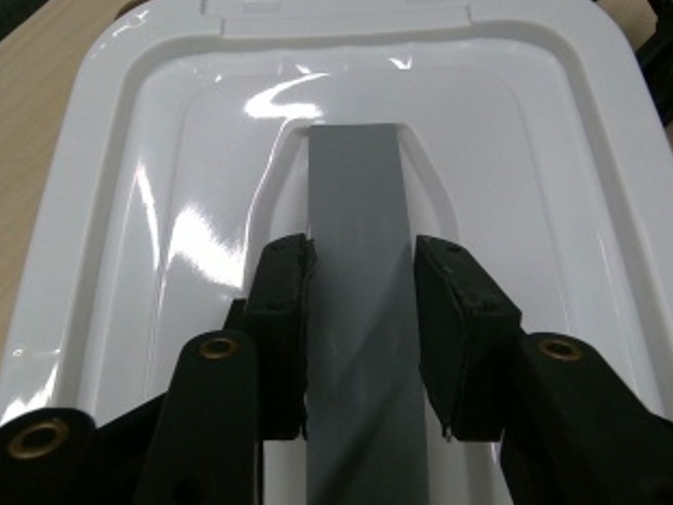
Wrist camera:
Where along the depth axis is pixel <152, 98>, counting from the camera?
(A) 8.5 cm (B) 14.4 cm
(B)
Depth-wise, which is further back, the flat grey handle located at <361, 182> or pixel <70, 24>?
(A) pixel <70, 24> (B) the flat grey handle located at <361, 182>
(A)
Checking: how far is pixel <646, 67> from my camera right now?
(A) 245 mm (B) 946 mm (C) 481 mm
(A)
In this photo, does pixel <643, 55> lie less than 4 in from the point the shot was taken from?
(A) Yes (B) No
(B)
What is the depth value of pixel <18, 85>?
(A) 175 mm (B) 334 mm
(B)
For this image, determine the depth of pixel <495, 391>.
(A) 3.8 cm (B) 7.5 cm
(B)
